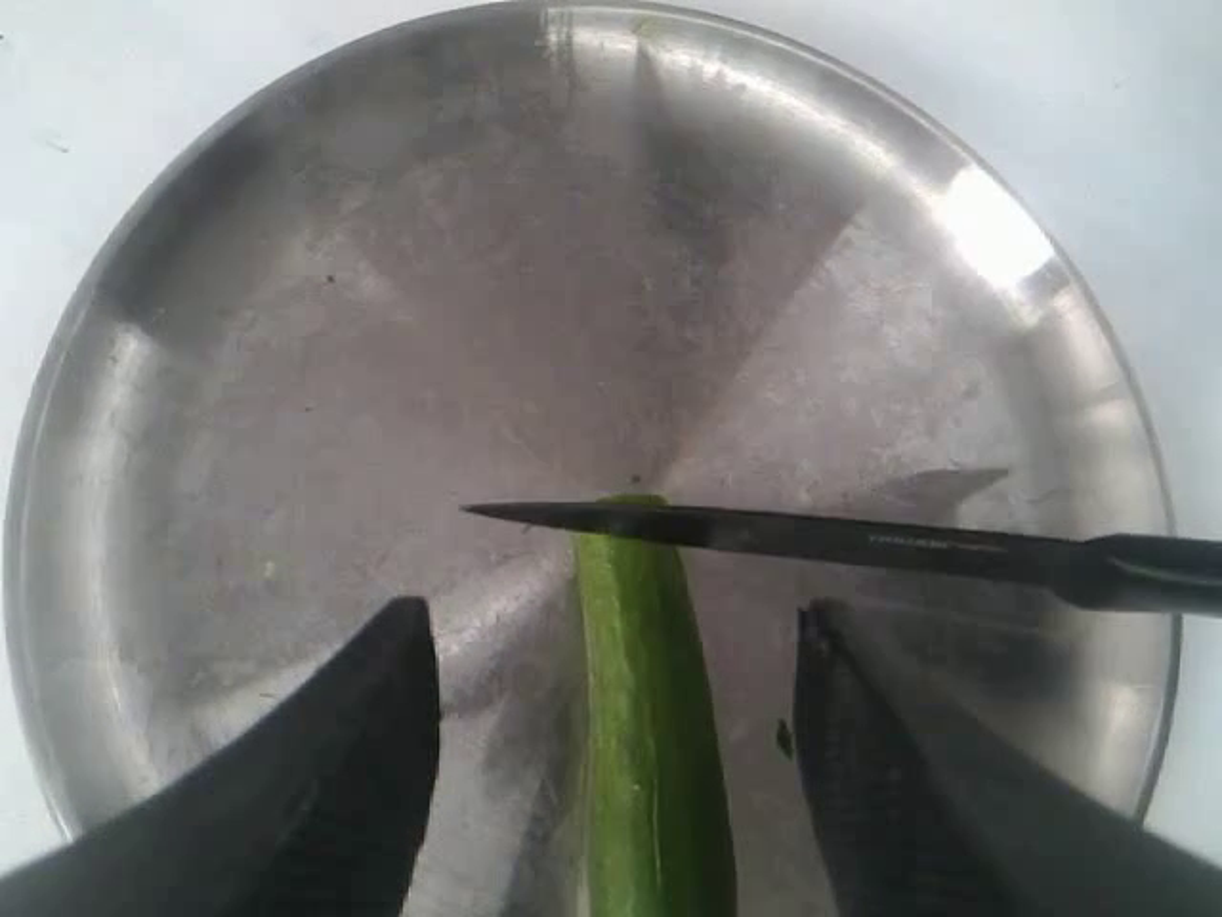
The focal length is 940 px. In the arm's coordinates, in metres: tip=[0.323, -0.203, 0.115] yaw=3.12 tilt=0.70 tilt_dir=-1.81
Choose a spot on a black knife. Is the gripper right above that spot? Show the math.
Black knife: at (1114, 572)
Where the gripper would land: (535, 695)
Offset right in the picture ≈ 0.110 m
Offset up in the picture ≈ 0.023 m
Picture right, in the arm's axes = (cos(yaw), sin(yaw)) = (cos(3.12), sin(3.12)) = (-1.000, 0.022)
Picture up, in the arm's axes = (-sin(yaw), cos(yaw)) = (-0.022, -1.000)
Move = offset right × picture right + offset up × picture up = 0.110 × (-1.000, 0.022) + 0.023 × (-0.022, -1.000) = (-0.111, -0.021) m
Target = tip + move = (0.323, -0.203) + (-0.111, -0.021) = (0.212, -0.224) m
Length of the move = √((-0.111)² + (-0.021)²) = 0.113 m
Lined up (within 0.02 m)? 0.113 ≥ 0.02, so no
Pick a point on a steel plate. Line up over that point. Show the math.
Steel plate: at (510, 253)
Where the gripper would land: (535, 695)
Offset right in the picture ≈ -0.010 m
Offset up in the picture ≈ 0.107 m
Picture right, in the arm's axes = (cos(yaw), sin(yaw)) = (cos(3.12), sin(3.12)) = (-1.000, 0.022)
Picture up, in the arm's axes = (-sin(yaw), cos(yaw)) = (-0.022, -1.000)
Move = offset right × picture right + offset up × picture up = -0.010 × (-1.000, 0.022) + 0.107 × (-0.022, -1.000) = (0.008, -0.107) m
Target = tip + move = (0.323, -0.203) + (0.008, -0.107) = (0.331, -0.310) m
Length of the move = √(0.008² + (-0.107)²) = 0.107 m
Lined up before the move (within 0.02 m)? 0.107 ≥ 0.02, so no
